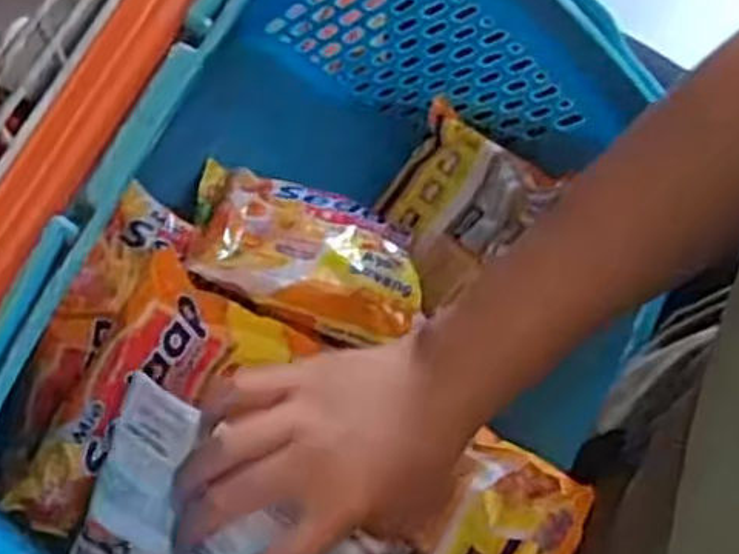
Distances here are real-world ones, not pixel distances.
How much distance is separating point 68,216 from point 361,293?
0.213m

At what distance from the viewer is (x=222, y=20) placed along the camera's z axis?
40.7 centimetres

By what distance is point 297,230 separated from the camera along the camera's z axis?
0.557 meters

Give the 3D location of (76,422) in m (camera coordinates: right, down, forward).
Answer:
(-0.144, 0.071, 0.465)

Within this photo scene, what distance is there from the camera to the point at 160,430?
447mm

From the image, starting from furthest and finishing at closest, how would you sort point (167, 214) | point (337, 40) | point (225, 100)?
point (225, 100) > point (337, 40) > point (167, 214)

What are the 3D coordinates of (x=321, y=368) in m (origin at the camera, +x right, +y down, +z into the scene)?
(-0.023, 0.042, 0.443)

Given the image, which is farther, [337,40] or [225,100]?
[225,100]

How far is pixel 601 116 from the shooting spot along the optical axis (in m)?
0.550

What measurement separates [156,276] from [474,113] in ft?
0.812

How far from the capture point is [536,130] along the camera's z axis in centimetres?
59.1

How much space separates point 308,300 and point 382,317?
4.4 cm

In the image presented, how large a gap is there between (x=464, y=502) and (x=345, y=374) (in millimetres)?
93

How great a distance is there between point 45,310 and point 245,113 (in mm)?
351

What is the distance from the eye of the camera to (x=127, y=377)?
0.465m

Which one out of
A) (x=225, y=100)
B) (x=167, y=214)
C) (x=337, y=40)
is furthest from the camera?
(x=225, y=100)

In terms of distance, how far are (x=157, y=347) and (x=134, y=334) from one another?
1.5 centimetres

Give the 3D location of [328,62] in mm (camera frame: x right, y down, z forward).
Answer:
(-28, -140, 626)

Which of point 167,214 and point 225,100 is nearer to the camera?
point 167,214

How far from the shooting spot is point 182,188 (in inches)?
28.01

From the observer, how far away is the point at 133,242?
521 millimetres

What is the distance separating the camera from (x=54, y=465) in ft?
1.541
